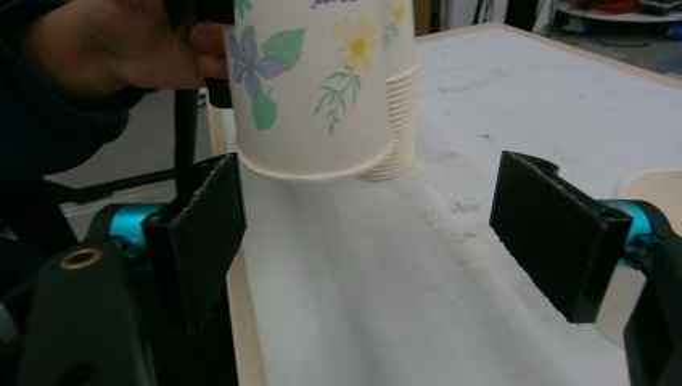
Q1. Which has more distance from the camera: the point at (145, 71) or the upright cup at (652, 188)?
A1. The point at (145, 71) is further away.

